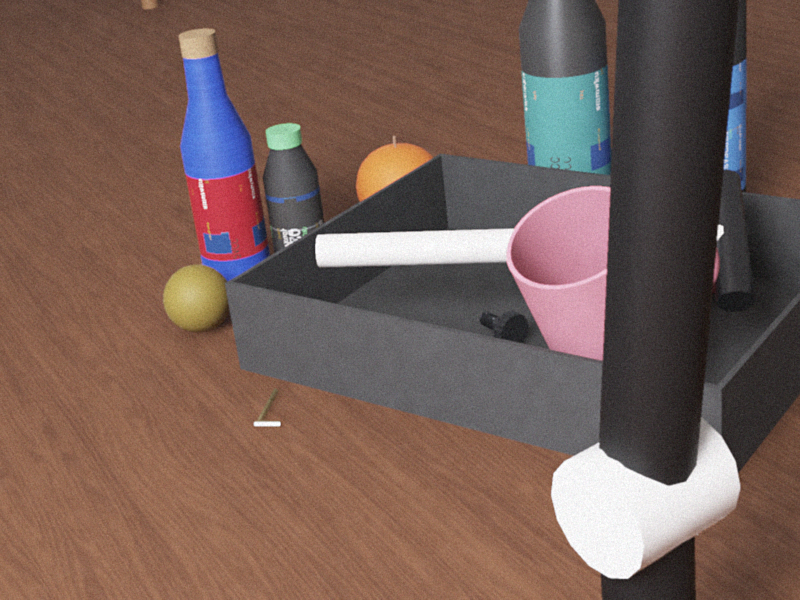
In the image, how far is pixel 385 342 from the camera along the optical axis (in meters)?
0.95

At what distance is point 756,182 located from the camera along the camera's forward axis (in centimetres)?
129.1

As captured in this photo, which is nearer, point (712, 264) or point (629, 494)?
point (712, 264)

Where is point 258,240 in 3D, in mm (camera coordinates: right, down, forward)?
(-122, -51, 1160)

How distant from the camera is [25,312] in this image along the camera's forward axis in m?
1.20

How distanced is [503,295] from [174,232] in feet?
1.26

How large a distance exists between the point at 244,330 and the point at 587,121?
1.195 feet

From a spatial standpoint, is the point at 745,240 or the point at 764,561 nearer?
the point at 764,561

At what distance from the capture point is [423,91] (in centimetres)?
168.1

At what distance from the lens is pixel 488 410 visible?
92.0 centimetres

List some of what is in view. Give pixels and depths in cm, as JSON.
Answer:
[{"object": "hex key", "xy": [265, 412], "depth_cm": 98.3}]

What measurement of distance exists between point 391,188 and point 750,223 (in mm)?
308

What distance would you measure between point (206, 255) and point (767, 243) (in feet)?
1.54

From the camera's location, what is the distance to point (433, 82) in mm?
1712

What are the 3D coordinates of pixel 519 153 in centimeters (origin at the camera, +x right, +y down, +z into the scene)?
(12.8, -15.7, 143.7)

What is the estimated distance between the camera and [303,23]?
6.813ft

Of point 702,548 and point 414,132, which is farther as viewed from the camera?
point 414,132

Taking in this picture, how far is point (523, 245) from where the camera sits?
2.901 ft
